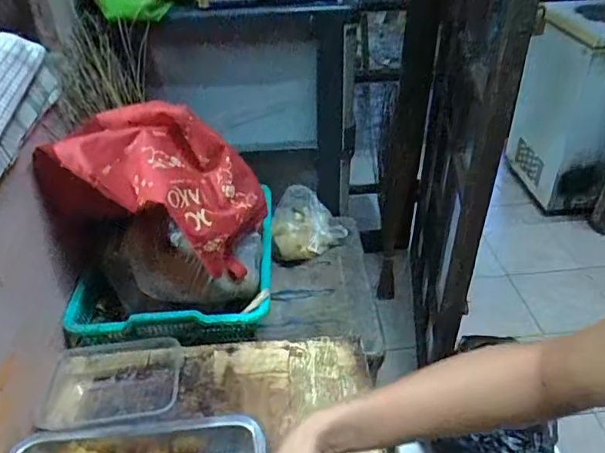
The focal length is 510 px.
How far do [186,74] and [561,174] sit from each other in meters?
1.999

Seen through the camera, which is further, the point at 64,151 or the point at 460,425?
the point at 64,151

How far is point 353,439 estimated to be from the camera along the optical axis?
42.2 cm

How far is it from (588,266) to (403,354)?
864mm

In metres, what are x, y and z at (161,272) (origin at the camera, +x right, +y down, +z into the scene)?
(-0.205, 0.068, 0.748)

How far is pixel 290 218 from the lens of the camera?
3.372 feet

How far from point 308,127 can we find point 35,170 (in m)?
0.493

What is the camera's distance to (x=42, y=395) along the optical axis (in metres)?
0.652

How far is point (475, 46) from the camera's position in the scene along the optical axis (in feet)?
3.477

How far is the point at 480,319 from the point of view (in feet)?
6.474

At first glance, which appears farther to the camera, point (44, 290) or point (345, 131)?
point (345, 131)

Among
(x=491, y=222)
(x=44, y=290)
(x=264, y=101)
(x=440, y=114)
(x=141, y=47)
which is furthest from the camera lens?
(x=491, y=222)

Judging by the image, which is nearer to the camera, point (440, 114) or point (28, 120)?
point (28, 120)

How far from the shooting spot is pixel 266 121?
1.002m

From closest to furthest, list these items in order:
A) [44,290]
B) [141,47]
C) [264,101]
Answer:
[44,290]
[141,47]
[264,101]

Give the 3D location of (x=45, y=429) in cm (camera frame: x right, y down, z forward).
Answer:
(-30.7, 24.3, 61.6)

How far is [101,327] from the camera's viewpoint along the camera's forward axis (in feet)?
2.438

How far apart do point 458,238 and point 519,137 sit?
3.264 ft

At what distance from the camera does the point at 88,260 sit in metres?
0.793

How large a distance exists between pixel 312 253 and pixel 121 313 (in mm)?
368

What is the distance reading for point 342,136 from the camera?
104.1 centimetres

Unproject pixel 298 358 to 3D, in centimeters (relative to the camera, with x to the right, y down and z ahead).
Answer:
(-0.5, 19.0, 74.1)

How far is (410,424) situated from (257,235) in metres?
0.471
